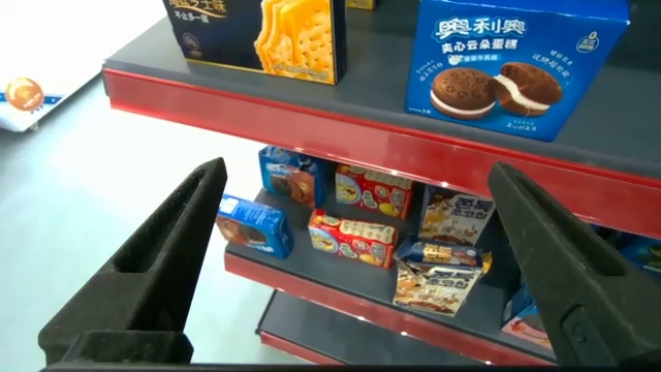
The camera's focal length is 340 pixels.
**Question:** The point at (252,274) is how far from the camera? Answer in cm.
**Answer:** 63.8

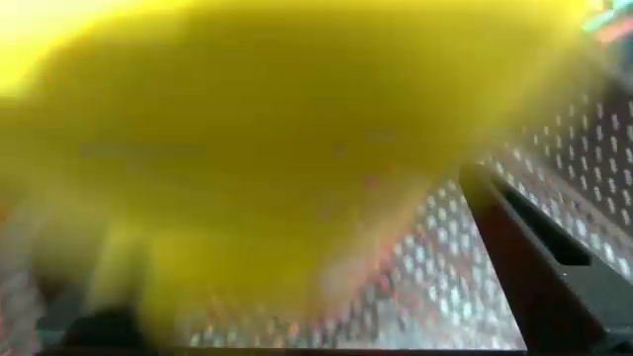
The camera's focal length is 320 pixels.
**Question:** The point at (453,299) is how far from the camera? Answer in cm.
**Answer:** 22.7

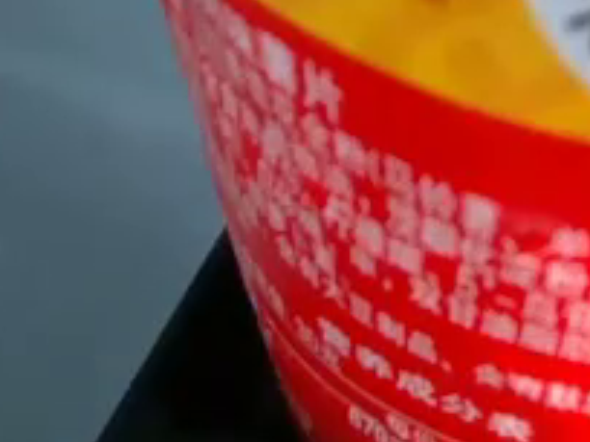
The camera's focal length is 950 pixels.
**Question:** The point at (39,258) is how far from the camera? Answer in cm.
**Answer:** 21.7

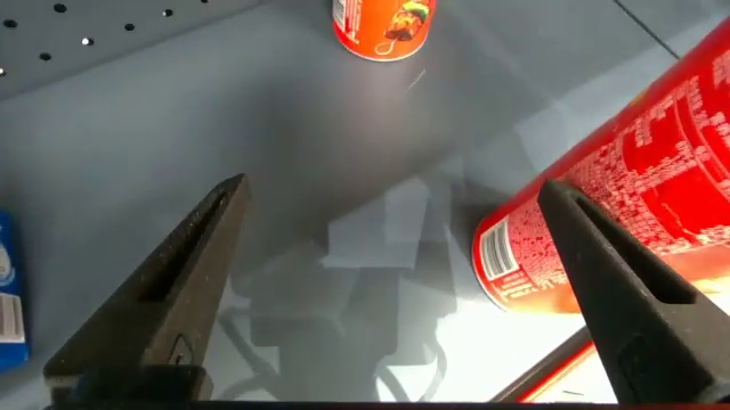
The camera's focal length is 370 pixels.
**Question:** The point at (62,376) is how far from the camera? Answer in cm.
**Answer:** 6.3

